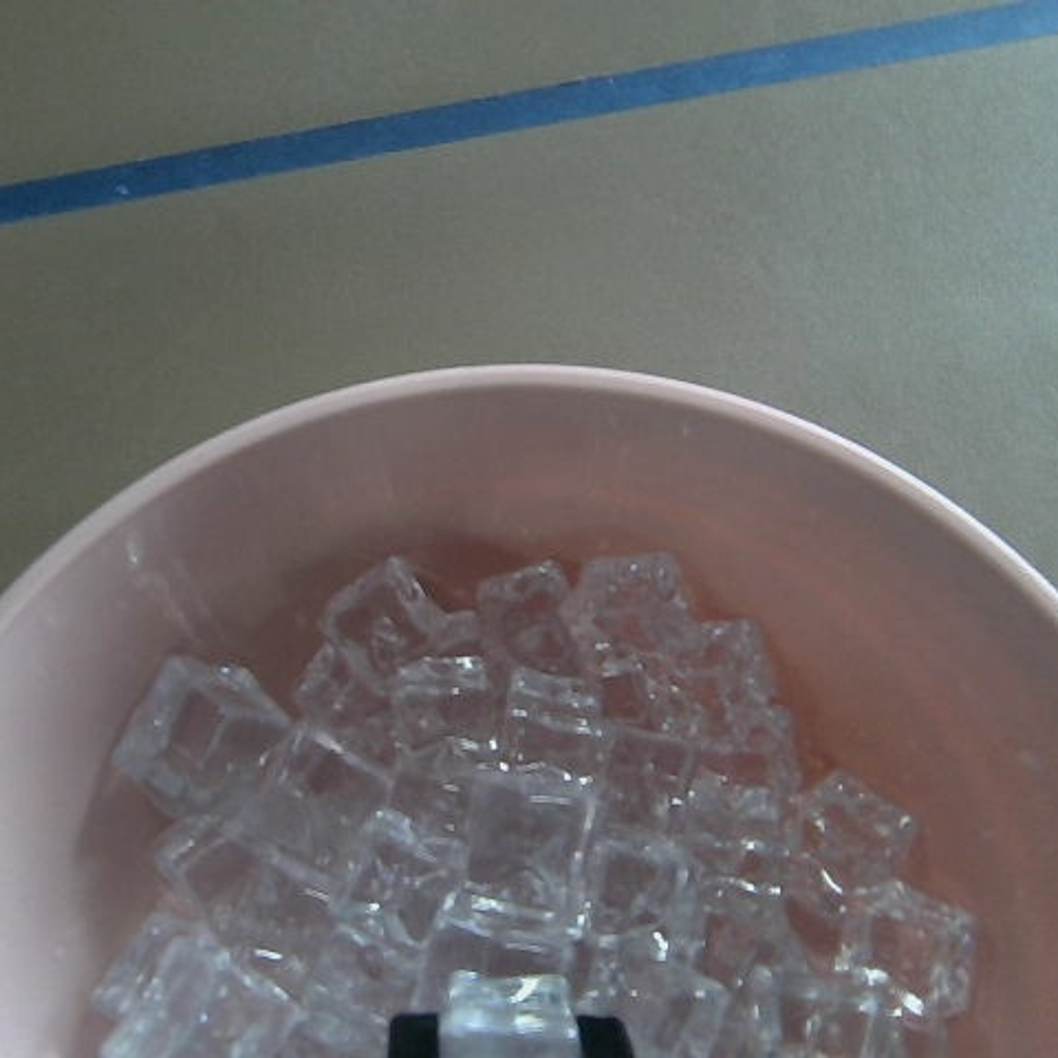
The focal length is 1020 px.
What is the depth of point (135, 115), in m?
0.266
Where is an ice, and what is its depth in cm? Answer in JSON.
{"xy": [195, 743], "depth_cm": 20.1}
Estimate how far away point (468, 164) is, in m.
0.262
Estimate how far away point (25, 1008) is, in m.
0.183
